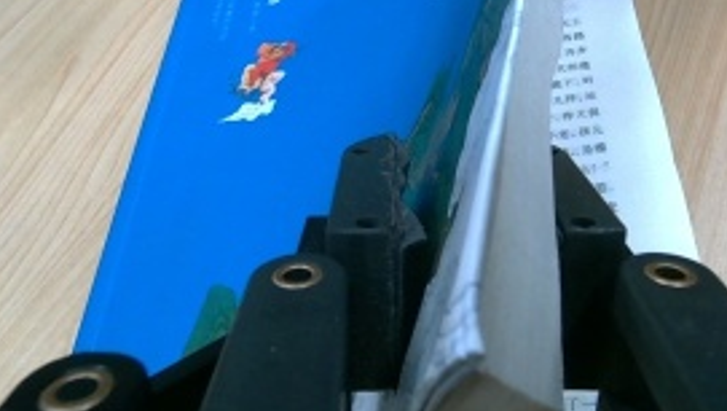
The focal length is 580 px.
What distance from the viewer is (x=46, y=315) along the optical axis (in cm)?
21.0

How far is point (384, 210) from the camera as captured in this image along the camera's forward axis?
8.5 cm

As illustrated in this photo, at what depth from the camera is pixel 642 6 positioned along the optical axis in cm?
21.4

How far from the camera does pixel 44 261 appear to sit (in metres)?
0.223

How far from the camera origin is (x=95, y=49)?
28.2 centimetres

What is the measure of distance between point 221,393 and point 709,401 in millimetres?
47

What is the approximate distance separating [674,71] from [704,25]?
0.98 inches

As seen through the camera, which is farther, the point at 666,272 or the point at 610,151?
the point at 610,151

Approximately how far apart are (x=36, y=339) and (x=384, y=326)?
0.556 feet

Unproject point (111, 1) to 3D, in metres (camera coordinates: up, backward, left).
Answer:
(0.102, -0.300, 0.125)

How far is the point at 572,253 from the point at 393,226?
0.025 meters

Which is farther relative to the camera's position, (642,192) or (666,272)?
(642,192)

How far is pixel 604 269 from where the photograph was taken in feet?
0.255

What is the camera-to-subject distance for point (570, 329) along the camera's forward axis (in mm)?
81

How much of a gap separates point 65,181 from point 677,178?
8.95 inches

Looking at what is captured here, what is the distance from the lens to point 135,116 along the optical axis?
0.252m

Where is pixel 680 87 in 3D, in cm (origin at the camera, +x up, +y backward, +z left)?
(4.1, -19.2, -11.0)

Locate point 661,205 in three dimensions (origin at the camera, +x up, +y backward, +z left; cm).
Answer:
(0.0, -17.3, -9.2)

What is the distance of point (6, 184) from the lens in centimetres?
24.9

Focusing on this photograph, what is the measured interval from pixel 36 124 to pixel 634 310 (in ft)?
0.874
